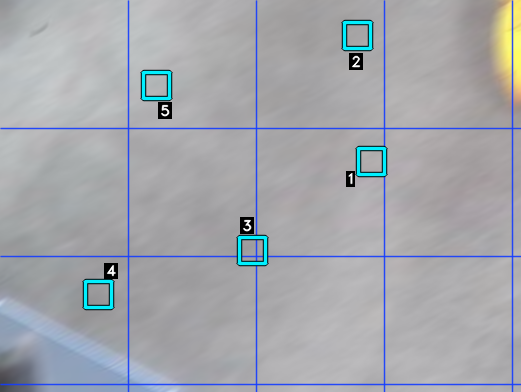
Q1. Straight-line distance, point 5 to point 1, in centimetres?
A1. ~14 centimeters

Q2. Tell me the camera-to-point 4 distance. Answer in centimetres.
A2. About 41 centimeters.

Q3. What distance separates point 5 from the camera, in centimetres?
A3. About 44 centimeters from the camera.

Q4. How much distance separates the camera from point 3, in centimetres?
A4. Looks like 38 centimeters.

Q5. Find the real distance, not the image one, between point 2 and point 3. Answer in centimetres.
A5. Roughly 12 centimeters.

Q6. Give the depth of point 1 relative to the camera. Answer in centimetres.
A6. Maybe 36 centimeters.

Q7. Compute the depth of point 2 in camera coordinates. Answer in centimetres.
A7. Maybe 39 centimeters.

